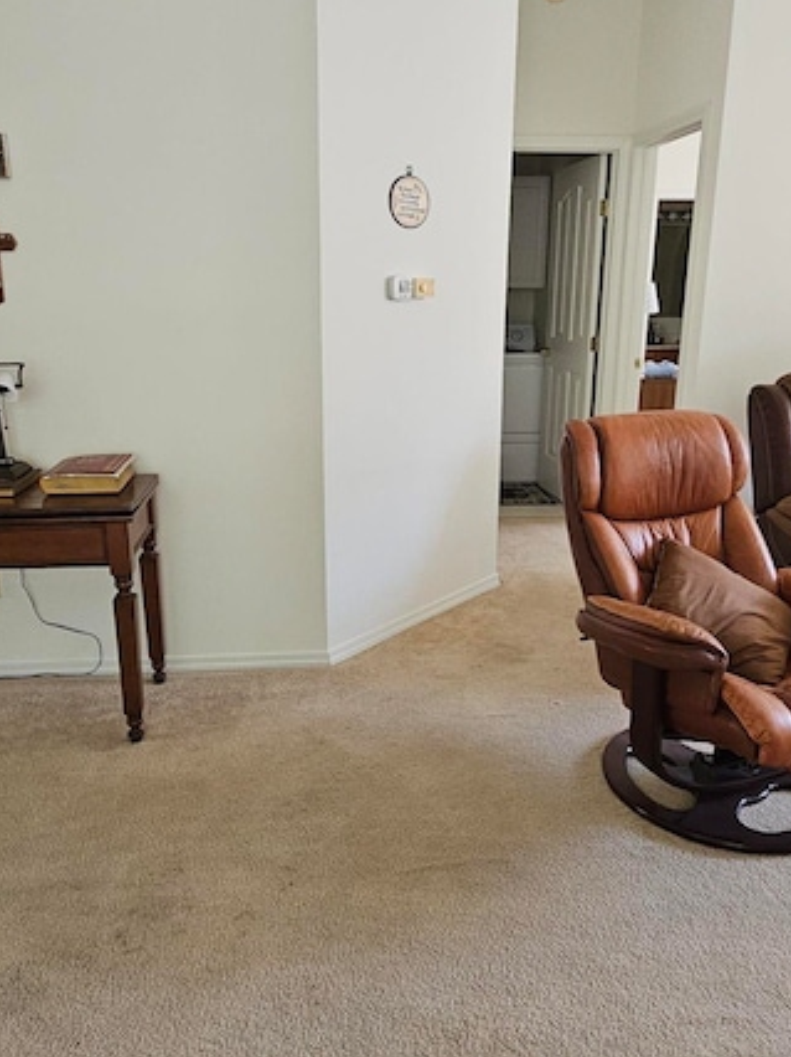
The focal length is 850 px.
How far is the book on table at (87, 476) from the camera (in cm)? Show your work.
Opposite edges: (40, 479), (135, 474)
Real size ≈ 27.8 cm
Size in the image = √((135 - 40)² + (479 - 474)²) = 95 px
Depth = focal length · real size / size in the image = 850 · 27.8 / 95 = 248.7 cm
